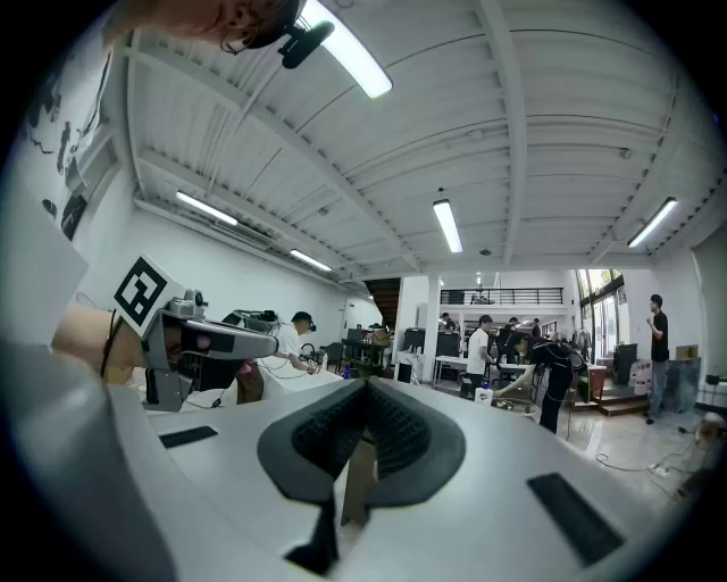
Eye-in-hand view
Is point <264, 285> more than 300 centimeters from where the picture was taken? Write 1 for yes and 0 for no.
1

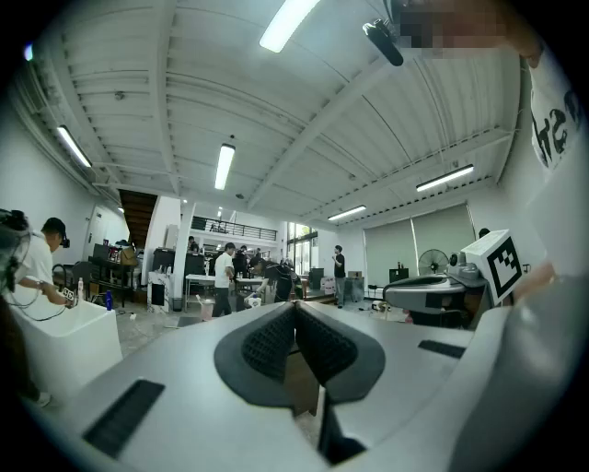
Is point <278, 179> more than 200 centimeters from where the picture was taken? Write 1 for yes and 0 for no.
1

